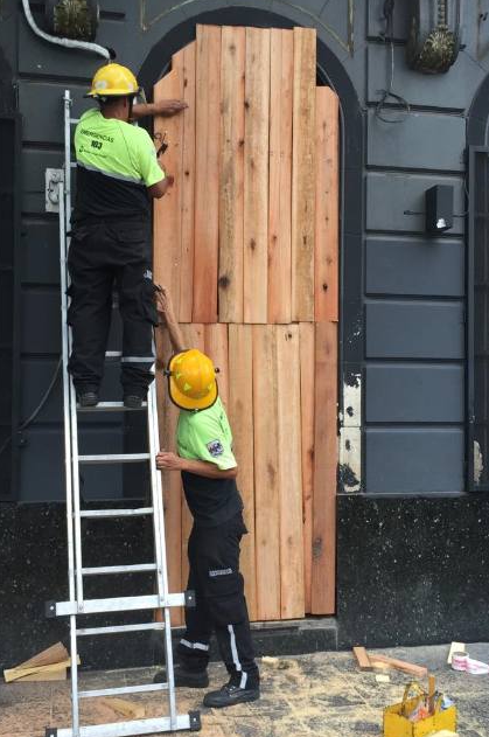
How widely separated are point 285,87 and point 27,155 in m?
1.78

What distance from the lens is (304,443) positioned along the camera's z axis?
5613 mm

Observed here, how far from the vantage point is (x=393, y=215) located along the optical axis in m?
5.74

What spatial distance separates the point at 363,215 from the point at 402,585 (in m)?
2.57

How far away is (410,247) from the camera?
5.77 metres

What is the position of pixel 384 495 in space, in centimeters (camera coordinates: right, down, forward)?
(97, 88, 567)

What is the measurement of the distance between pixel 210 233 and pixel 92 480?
5.89ft

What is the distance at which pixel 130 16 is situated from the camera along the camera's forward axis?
538 centimetres

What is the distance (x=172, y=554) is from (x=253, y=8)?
369 cm

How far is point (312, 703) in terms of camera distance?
4.68 m

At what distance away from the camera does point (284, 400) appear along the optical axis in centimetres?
558

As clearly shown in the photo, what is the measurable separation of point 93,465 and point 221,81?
2.67m

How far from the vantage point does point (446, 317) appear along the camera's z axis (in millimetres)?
5819

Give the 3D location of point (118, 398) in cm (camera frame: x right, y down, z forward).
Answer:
(-81, 20, 531)

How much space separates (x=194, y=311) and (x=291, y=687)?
243 cm

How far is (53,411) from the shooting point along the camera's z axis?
5.21 m

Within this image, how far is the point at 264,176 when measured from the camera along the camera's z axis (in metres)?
5.57

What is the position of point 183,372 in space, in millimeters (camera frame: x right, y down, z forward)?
(-344, 20, 4670)
